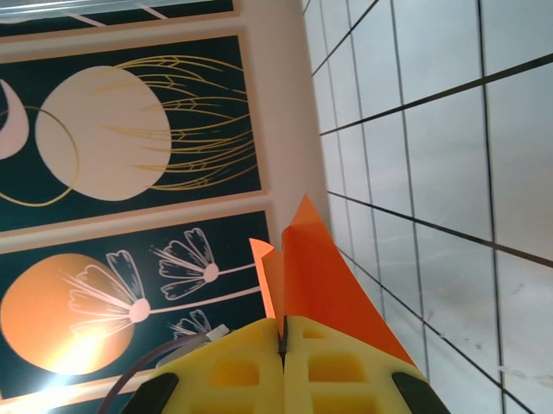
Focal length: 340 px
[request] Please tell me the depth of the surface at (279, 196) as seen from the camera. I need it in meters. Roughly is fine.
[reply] Approximately 0.71m.
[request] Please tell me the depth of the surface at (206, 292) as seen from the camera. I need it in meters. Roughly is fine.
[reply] Approximately 0.73m.
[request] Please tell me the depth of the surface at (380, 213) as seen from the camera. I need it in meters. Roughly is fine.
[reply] Approximately 0.39m.
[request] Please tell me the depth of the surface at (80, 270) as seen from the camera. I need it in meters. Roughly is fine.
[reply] Approximately 0.69m.
